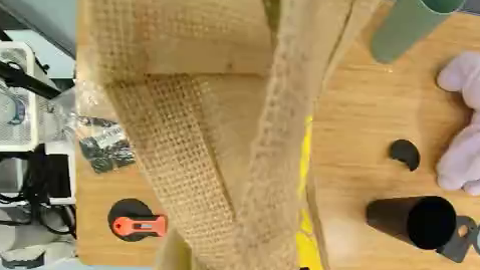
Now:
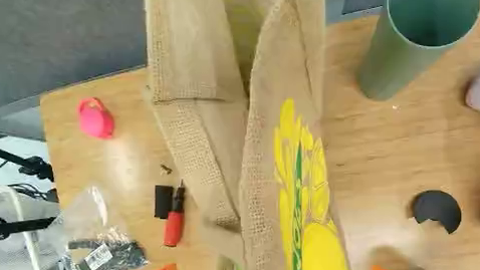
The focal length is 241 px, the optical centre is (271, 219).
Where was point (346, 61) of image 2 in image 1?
[364, 27]
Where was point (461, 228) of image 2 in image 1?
[418, 170]
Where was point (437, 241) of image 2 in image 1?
[401, 179]
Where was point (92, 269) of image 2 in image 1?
[101, 146]
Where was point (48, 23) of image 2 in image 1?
out of view
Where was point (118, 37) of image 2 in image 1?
out of view
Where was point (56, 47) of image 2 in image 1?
out of view
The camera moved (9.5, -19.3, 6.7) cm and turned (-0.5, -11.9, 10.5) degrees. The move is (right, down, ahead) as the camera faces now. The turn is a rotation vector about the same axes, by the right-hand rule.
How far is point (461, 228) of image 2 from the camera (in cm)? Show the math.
Match in image 1: (418, 170)
Lens distortion: small
Without the rotation = (418, 170) rotated by (0.5, 11.9, -10.5) degrees = (484, 124)
Shift in y = 124 - 228 = -104 px
Pixels from centre = 124 - 219 = -95 px
Depth = (focal length * move down - pixels from centre * move ahead) / shift = (241 * (-19.3) - (-95) * 6.7) / (-104) = (-4651.3 - (-636.5)) / (-104) = -4014.8 / (-104) = 38.6 cm
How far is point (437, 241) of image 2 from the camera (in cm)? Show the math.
Match in image 1: (401, 179)
Lens distortion: small
Without the rotation = (401, 179) rotated by (0.5, 11.9, -10.5) degrees = (463, 139)
Shift in y = 139 - 241 = -102 px
Pixels from centre = 139 - 219 = -80 px
Depth = (focal length * move down - pixels from centre * move ahead) / shift = (241 * (-19.3) - (-80) * 6.7) / (-102) = (-4651.3 - (-536)) / (-102) = -4115.3 / (-102) = 40.3 cm
